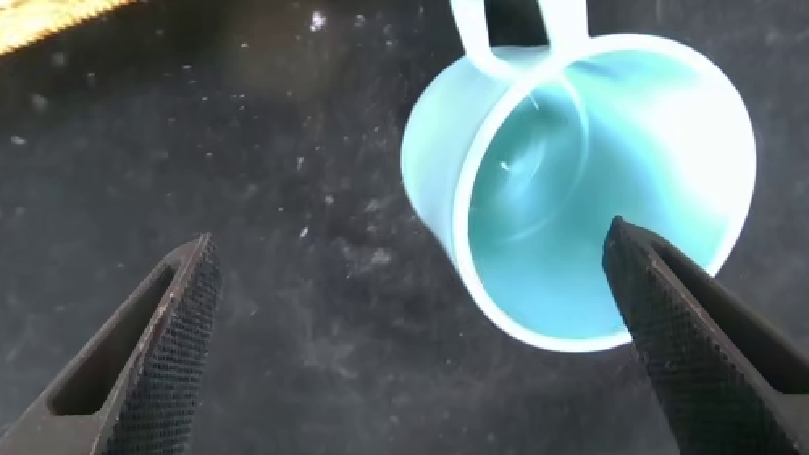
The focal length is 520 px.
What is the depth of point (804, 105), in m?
0.23
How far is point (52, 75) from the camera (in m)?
0.18
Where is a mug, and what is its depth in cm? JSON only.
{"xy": [574, 184], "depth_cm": 19.6}
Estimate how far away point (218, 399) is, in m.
0.24
